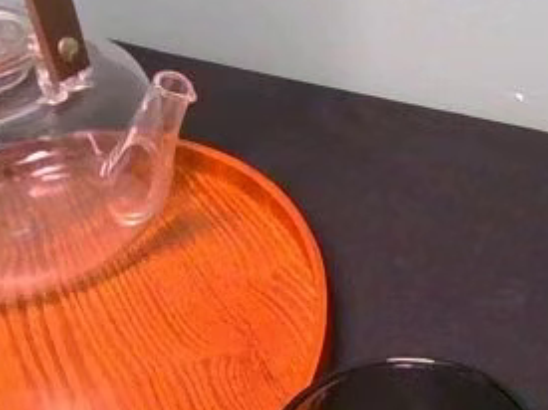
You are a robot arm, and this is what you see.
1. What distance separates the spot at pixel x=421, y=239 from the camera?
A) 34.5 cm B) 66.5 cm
A
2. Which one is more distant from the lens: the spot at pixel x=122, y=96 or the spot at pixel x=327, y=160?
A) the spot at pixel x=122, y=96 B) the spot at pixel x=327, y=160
B
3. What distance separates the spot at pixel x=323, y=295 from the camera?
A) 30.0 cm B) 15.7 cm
A
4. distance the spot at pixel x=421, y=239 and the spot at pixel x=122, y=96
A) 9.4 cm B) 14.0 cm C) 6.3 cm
B
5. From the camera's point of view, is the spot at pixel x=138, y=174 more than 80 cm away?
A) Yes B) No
B
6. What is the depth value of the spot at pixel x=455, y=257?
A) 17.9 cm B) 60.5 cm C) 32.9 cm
C
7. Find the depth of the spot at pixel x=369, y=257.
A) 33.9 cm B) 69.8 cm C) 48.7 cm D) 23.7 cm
A
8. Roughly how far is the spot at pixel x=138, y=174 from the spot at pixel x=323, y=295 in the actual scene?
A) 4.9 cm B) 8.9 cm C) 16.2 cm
B
